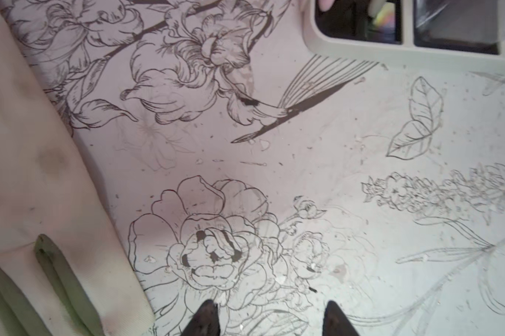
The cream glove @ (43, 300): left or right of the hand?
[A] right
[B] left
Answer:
B
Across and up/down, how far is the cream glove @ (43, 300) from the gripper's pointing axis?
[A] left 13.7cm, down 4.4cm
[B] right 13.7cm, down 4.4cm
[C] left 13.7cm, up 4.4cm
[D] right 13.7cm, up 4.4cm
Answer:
A
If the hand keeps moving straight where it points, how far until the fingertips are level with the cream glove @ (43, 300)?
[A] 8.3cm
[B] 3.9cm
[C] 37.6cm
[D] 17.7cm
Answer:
B
